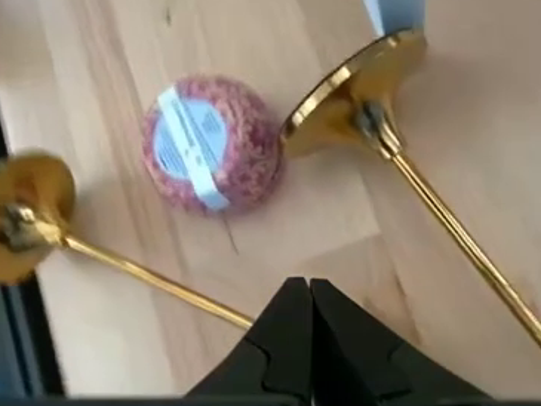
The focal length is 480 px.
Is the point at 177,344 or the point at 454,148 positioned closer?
the point at 454,148

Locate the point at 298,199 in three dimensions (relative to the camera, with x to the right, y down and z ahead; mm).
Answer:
(13, -2, 218)

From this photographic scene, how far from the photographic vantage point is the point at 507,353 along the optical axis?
185 millimetres

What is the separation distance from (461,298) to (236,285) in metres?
0.098

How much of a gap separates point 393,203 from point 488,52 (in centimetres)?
7.2

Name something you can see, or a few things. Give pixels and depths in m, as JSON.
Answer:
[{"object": "small round pink patterned tin", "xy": [211, 142], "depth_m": 0.188}]

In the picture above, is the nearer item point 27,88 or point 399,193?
point 399,193

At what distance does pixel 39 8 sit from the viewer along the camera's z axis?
0.917 feet

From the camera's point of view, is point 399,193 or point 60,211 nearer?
point 399,193

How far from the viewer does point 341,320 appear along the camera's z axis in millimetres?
82

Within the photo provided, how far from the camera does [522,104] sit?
19.3 cm

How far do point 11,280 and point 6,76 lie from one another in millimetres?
134

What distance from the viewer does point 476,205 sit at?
19.5 centimetres

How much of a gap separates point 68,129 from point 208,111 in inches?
4.46

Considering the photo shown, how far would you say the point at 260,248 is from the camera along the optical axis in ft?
0.729

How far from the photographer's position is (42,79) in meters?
0.274

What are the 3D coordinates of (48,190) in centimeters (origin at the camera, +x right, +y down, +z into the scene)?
(-10.2, -0.6, 22.0)

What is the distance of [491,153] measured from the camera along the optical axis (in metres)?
0.195
